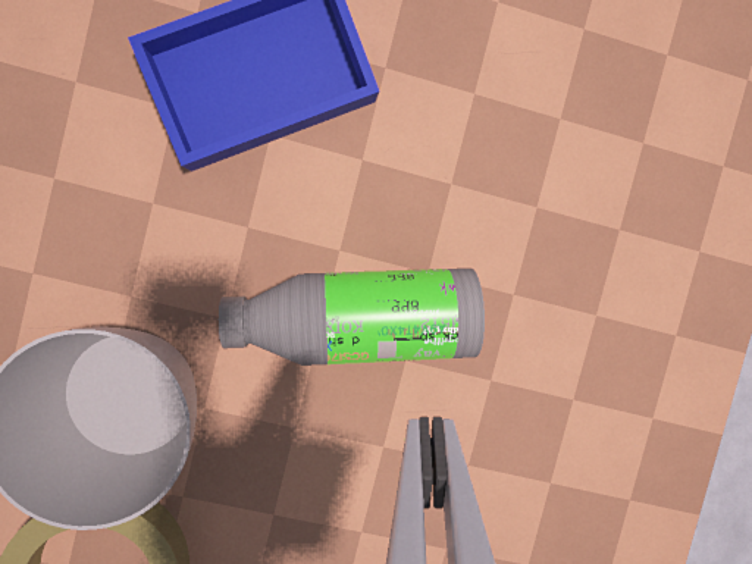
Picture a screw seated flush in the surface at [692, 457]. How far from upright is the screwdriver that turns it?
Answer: 0 degrees
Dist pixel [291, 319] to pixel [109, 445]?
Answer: 14.9cm
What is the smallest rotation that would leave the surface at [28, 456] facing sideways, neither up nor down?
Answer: 9 degrees
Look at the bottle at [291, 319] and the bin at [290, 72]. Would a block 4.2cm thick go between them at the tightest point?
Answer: yes
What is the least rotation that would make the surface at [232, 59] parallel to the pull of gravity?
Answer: 90 degrees
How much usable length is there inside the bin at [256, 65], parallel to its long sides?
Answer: 11.0cm
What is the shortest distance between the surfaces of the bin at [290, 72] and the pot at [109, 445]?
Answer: 9.6cm
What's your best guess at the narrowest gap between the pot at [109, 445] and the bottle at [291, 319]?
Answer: 2.3cm
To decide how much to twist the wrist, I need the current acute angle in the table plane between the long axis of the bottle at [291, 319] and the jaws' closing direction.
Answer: 1 degree
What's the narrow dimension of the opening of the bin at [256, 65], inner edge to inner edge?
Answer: 6.4cm
